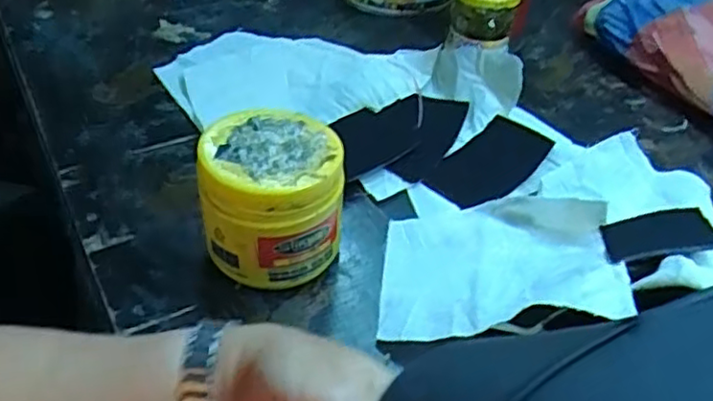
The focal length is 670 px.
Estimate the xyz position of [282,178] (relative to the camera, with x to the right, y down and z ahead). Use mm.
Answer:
(-45, -13, 407)

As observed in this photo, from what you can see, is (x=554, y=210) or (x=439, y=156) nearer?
(x=554, y=210)

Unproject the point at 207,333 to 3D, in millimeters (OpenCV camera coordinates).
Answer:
(-74, 66, 330)

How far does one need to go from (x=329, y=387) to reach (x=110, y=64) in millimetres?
507

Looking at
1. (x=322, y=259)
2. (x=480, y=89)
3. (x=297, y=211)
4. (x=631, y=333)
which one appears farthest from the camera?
(x=480, y=89)

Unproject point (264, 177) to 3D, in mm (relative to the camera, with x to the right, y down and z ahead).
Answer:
(-56, -14, 407)

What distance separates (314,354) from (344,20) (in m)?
0.510

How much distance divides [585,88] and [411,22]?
0.654ft

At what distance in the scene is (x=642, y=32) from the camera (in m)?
0.641

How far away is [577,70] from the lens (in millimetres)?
673

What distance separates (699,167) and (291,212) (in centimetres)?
37.7

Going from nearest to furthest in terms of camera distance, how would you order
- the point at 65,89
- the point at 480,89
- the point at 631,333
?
the point at 631,333, the point at 480,89, the point at 65,89

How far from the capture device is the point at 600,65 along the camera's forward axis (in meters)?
0.675

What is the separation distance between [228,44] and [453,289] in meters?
0.385

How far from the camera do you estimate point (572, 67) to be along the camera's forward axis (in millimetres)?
674

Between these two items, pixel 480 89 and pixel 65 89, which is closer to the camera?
pixel 480 89

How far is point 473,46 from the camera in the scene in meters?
0.588

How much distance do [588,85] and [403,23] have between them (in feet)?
0.677

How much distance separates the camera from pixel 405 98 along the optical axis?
1.966 feet

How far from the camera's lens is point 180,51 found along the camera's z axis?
67.9cm

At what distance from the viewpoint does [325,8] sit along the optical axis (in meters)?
0.774

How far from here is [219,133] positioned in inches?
17.00

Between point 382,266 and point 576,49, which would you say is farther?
point 576,49
